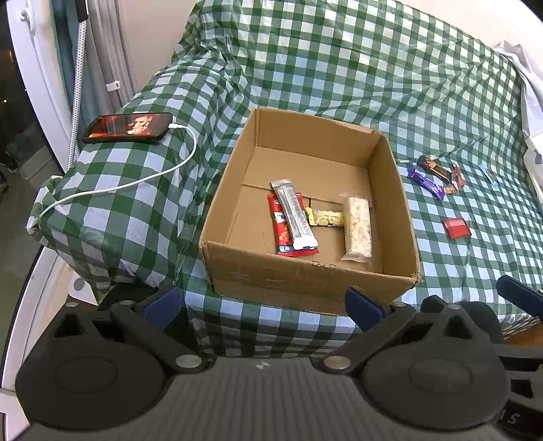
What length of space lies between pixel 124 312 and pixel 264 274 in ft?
0.762

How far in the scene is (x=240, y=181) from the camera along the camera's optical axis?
462 millimetres

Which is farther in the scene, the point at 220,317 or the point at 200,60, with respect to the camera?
the point at 200,60

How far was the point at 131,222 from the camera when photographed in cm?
29.2

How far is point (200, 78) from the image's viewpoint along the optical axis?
0.522 metres

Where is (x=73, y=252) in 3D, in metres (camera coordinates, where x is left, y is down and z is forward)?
(0.264, 0.035, 0.274)

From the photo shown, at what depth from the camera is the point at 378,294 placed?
0.299 metres

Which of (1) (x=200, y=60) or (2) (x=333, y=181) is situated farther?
(1) (x=200, y=60)

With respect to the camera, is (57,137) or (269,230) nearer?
(269,230)

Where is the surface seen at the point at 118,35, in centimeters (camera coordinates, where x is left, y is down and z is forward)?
(56.2, -73.8, 63.7)

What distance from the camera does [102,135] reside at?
0.333m

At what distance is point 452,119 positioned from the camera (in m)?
0.602

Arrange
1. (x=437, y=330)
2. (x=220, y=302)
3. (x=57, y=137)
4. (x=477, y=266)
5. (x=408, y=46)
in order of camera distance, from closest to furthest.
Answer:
(x=437, y=330) → (x=220, y=302) → (x=477, y=266) → (x=408, y=46) → (x=57, y=137)

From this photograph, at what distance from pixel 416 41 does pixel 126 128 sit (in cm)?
82.0

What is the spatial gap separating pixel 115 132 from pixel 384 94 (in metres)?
0.675

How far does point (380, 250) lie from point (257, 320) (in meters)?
0.239

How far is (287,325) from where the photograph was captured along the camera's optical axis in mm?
370

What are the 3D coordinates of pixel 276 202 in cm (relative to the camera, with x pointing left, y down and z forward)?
(-2.1, -4.4, 44.8)

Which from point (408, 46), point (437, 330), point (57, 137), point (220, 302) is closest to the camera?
point (437, 330)

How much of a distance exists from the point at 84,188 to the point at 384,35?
2.711 feet

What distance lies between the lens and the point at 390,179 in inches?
16.30

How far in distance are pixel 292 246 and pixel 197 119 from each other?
0.314 metres

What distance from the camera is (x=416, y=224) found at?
0.484 meters
